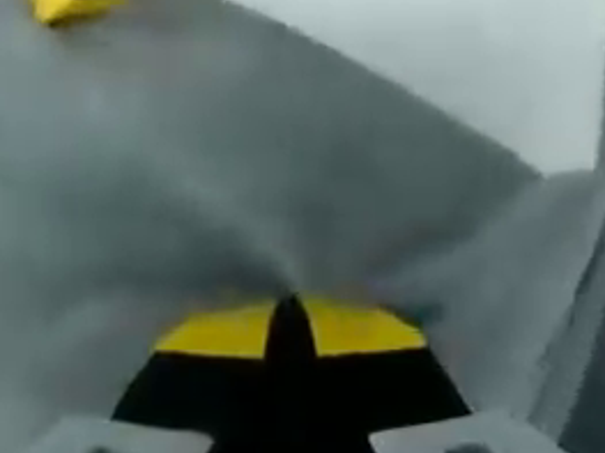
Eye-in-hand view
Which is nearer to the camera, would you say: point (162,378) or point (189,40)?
point (162,378)
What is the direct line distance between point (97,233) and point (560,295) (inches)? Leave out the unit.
5.0
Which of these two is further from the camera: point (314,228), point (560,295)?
point (314,228)
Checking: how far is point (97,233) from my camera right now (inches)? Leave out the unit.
5.1
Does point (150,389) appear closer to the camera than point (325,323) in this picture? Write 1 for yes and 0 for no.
1
